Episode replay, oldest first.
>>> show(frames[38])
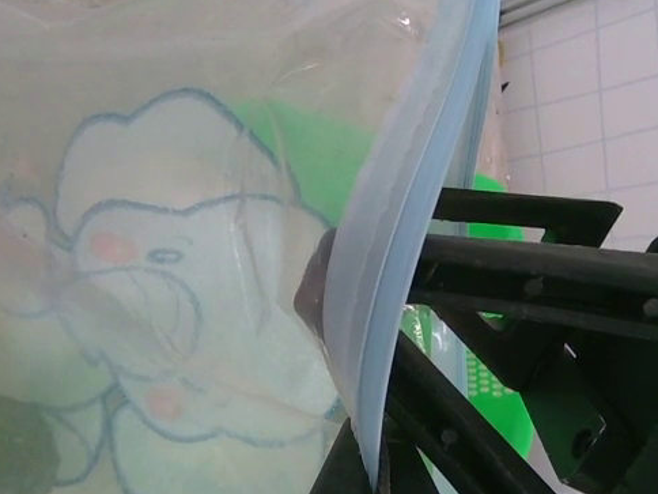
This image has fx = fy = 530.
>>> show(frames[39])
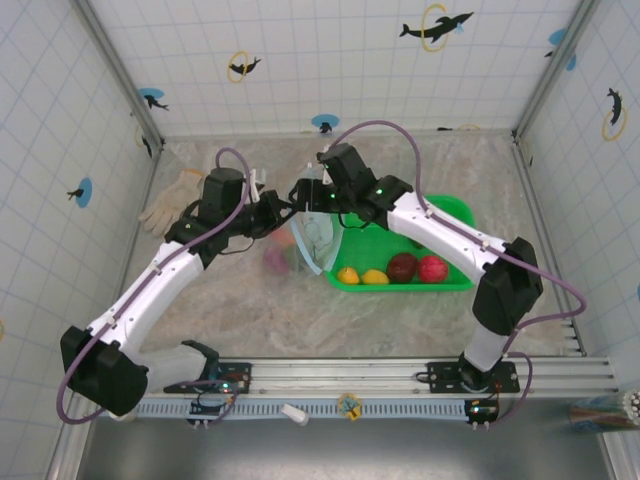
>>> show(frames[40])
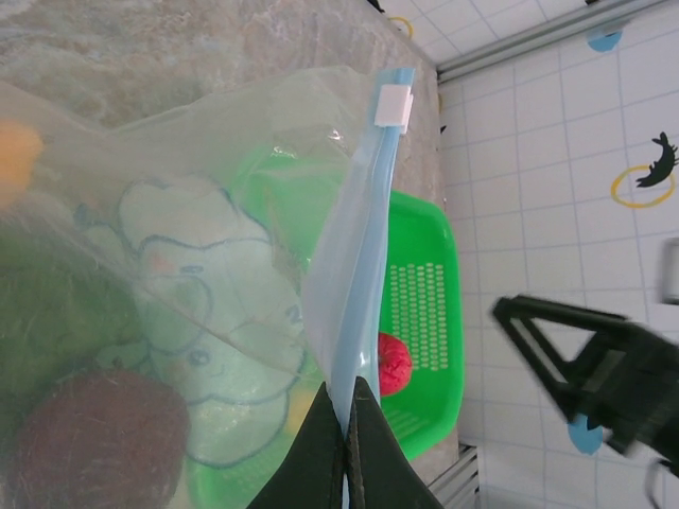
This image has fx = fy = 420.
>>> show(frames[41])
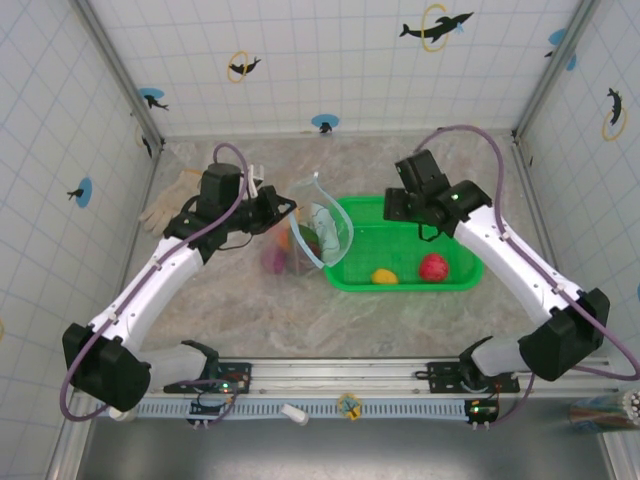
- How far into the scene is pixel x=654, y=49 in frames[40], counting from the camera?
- Approx. 643 millimetres
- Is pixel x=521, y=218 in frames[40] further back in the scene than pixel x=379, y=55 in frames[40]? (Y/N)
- Y
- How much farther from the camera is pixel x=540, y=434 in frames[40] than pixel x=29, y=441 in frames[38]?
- 437 millimetres
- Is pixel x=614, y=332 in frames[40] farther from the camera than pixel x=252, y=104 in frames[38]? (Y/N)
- N
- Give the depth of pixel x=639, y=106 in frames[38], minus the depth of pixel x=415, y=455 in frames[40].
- 277 millimetres
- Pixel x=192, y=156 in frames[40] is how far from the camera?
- Approx. 358 millimetres
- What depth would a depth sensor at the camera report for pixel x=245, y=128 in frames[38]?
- Approx. 359 millimetres
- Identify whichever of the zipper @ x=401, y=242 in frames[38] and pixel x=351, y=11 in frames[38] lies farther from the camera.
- Pixel x=351, y=11 in frames[38]
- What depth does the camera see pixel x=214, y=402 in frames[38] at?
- Approx. 317 millimetres
